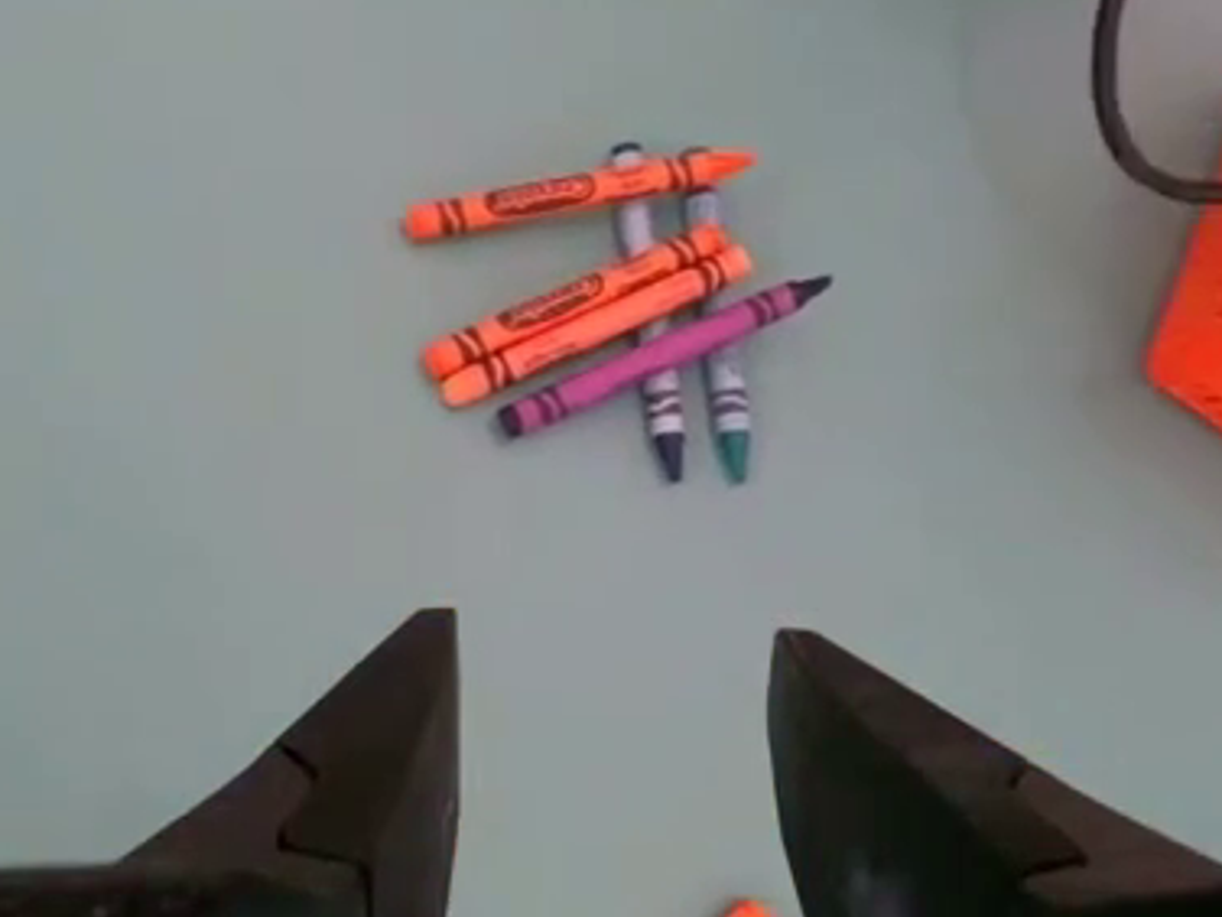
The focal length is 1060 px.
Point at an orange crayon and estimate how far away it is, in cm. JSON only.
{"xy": [645, 307], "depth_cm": 26.7}
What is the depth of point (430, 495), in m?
0.260
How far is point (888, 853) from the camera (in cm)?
7.9
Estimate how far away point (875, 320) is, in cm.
30.1
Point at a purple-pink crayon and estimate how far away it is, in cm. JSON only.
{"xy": [745, 317], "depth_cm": 26.9}
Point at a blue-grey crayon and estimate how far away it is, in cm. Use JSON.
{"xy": [635, 212], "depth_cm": 27.8}
